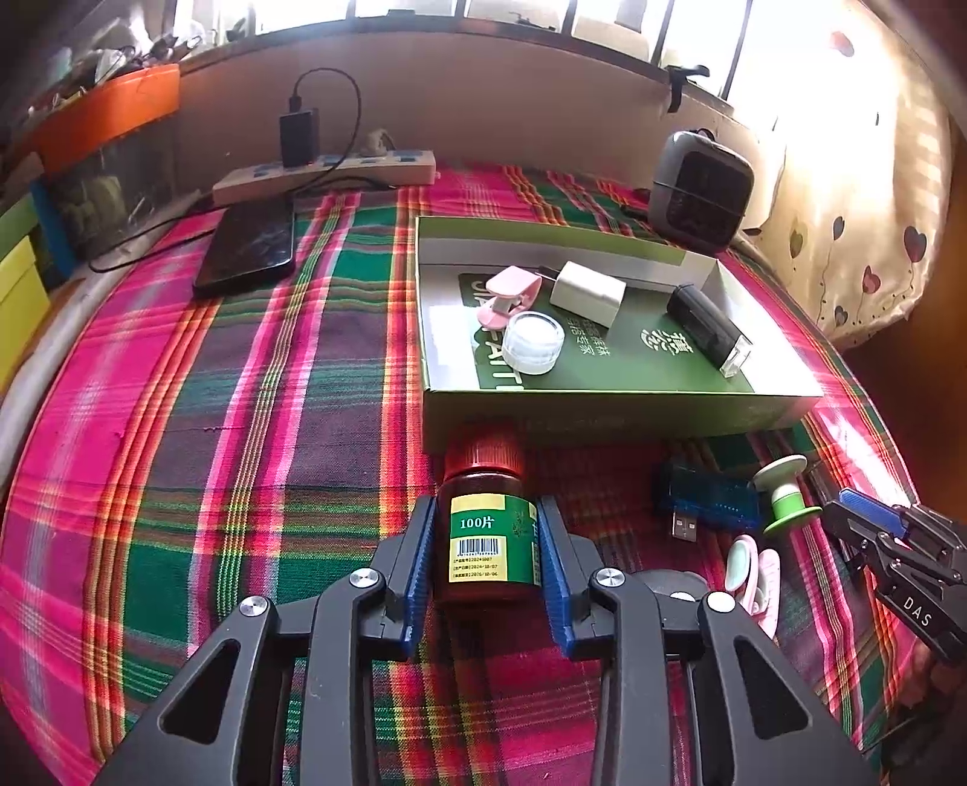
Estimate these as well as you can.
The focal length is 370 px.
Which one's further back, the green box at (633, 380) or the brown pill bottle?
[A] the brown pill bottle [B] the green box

[B]

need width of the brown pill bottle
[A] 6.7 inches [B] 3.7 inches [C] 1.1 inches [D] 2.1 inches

[C]

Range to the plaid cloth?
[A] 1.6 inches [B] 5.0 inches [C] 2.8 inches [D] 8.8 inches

[B]

